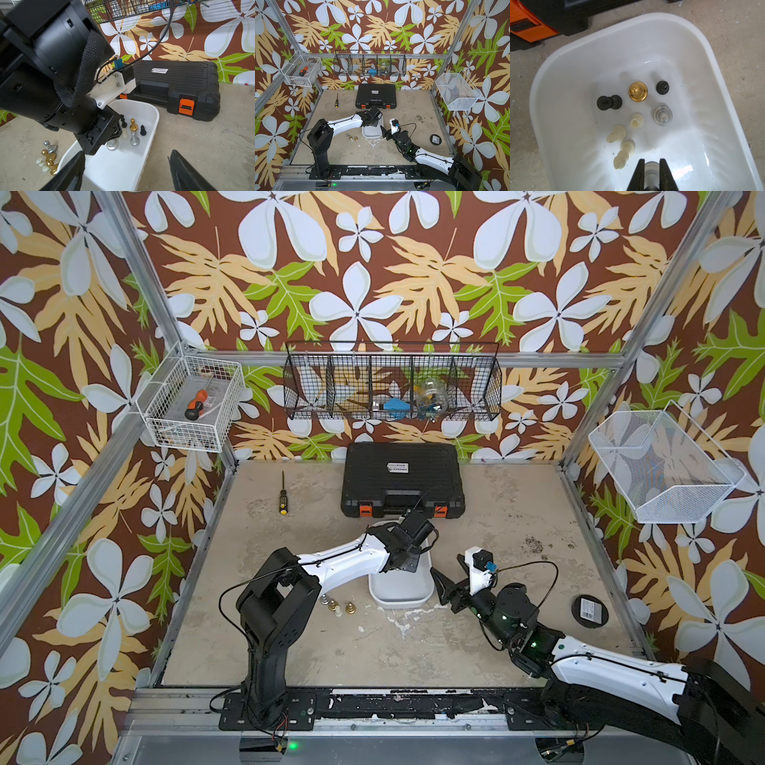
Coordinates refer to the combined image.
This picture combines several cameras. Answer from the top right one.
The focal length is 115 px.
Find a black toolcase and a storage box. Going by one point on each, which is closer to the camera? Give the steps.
Black toolcase: at (570, 19), depth ≈ 13.3 cm
Storage box: at (712, 58), depth ≈ 9.6 cm
Depths: 9.6 < 13.3
Answer: storage box
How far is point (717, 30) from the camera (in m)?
0.164
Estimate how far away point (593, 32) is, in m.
0.167
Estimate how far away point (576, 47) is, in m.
0.100
